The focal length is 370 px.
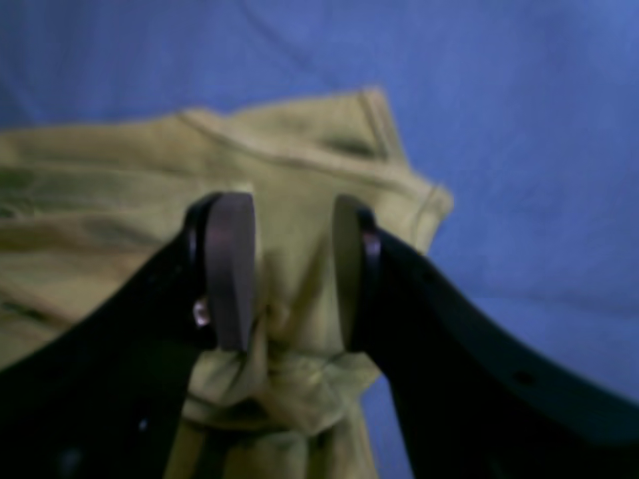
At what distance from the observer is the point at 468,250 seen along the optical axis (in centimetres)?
16.2

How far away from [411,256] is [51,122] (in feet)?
0.71

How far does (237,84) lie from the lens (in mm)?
183

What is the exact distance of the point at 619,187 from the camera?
15.8 centimetres

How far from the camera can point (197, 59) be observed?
187 mm

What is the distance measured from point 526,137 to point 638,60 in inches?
2.17

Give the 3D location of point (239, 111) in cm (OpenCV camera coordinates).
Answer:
(-3.9, -6.2, 17.4)

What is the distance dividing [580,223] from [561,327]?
43 mm

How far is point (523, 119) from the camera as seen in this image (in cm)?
16.6

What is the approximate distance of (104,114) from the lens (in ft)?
0.62

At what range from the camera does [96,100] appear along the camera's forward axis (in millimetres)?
192

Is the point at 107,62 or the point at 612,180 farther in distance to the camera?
the point at 107,62

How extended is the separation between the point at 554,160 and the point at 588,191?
18mm

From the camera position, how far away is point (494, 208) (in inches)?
6.41

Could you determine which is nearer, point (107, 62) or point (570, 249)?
point (570, 249)

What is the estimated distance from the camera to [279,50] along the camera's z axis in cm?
18.2

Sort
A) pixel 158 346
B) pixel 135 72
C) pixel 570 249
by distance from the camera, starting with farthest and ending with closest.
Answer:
pixel 135 72
pixel 570 249
pixel 158 346

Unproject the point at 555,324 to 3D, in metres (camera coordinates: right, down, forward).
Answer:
(0.095, 0.035, 0.155)

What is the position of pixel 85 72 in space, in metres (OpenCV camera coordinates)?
(-0.132, -0.094, 0.195)

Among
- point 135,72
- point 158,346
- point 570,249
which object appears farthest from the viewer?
point 135,72

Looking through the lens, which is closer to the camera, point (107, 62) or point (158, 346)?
point (158, 346)

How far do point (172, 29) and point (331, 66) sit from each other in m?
0.09

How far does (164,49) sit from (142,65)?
0.01m
